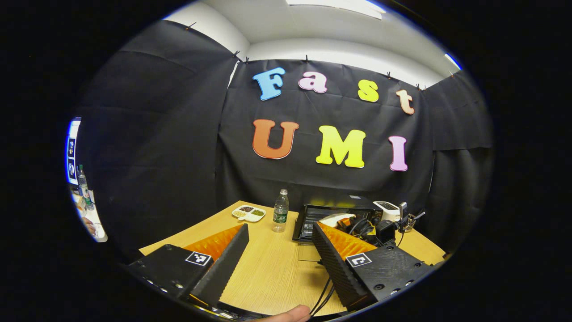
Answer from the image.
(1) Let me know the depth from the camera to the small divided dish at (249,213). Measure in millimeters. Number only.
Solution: 692
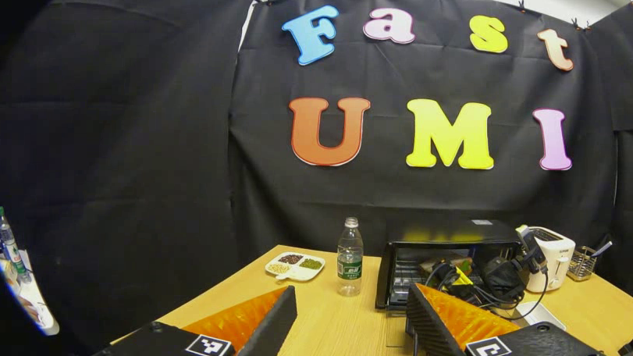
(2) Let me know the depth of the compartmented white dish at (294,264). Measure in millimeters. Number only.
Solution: 705
